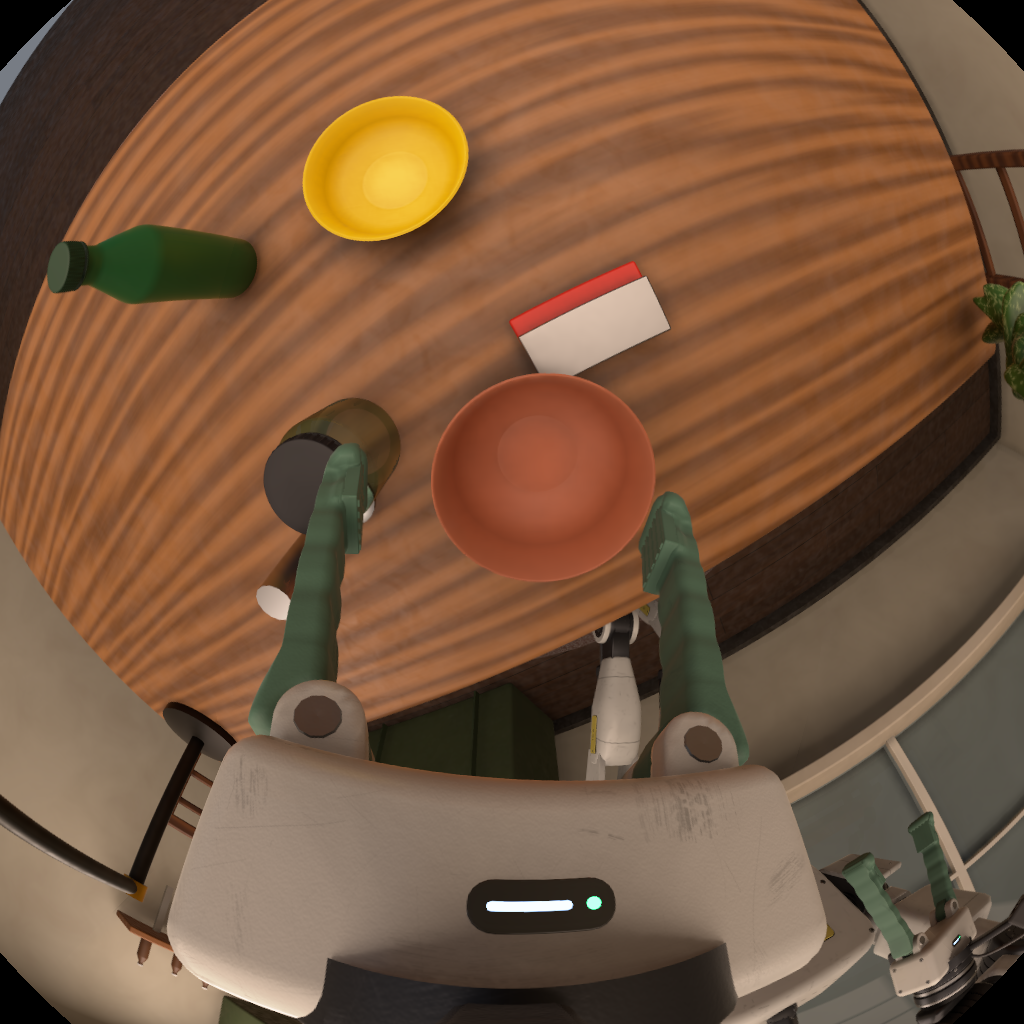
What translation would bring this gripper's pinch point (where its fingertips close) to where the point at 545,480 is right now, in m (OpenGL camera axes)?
(0.034, 0.025, -0.227)

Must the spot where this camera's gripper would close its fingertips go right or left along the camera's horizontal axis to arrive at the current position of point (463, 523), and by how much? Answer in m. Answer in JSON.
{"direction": "left", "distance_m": 0.042}

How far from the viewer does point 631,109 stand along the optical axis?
0.24 m

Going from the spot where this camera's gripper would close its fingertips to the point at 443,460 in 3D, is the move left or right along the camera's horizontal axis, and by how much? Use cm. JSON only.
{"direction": "left", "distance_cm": 5.4}

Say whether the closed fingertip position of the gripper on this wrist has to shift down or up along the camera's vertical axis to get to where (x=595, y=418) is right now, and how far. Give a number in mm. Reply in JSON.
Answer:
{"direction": "up", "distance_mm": 79}

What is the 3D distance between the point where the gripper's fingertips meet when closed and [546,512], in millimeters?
232

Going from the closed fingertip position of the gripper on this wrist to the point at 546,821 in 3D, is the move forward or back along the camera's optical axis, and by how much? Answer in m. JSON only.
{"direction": "back", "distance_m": 0.132}

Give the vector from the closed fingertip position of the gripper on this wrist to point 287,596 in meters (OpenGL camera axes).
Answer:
(-0.157, -0.065, -0.075)

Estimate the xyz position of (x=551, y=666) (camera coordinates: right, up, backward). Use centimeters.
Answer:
(17.7, -69.2, -172.8)

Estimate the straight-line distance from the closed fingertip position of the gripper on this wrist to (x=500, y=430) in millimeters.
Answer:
212

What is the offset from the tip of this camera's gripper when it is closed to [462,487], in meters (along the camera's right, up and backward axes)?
(-0.045, 0.016, -0.195)

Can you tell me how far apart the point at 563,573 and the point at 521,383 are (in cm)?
16.8

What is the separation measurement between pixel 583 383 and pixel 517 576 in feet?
0.57

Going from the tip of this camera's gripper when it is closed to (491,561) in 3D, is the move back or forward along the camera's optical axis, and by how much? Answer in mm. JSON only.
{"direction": "forward", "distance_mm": 179}

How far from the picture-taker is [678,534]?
14.7 cm

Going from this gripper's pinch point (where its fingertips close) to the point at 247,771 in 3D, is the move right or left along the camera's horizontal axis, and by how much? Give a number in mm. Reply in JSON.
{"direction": "left", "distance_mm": 37}

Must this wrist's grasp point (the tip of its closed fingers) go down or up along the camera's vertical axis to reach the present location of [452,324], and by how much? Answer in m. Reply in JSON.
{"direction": "up", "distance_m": 0.164}

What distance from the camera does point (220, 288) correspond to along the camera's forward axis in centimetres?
26.3

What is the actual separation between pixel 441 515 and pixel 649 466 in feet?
0.57

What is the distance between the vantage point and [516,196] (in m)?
0.29
